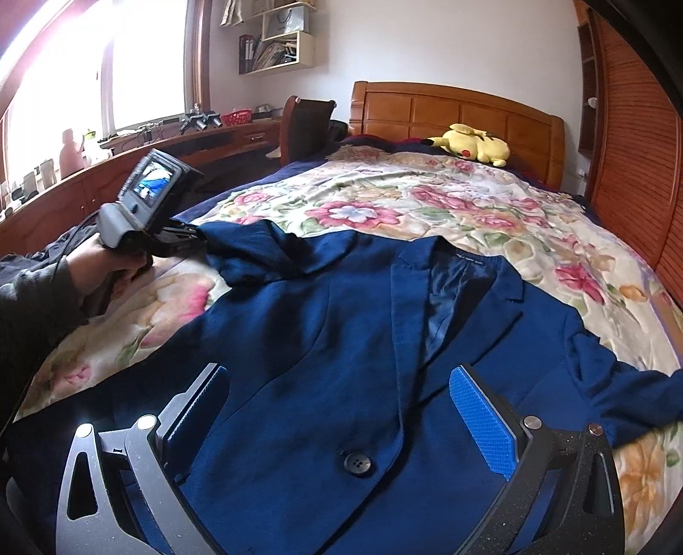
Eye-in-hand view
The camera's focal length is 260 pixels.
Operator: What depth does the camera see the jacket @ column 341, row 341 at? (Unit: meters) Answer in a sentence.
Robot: In camera coordinates, the jacket @ column 341, row 341 has a depth of 0.256m.
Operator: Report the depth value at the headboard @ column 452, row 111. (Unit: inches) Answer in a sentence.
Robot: The distance between the lens and the headboard @ column 452, row 111 is 47.2in.
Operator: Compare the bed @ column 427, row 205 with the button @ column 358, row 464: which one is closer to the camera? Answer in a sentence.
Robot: In the depth comparison of the bed @ column 427, row 205 and the button @ column 358, row 464, the closer one is the button.
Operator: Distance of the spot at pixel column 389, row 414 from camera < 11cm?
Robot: No.
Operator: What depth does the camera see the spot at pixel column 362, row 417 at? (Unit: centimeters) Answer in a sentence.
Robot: Relative to the camera, the spot at pixel column 362, row 417 sits at a depth of 18.6cm.
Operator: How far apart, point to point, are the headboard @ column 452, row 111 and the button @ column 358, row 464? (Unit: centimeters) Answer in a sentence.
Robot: The real-world distance between the headboard @ column 452, row 111 and the button @ column 358, row 464 is approximately 172.3cm.
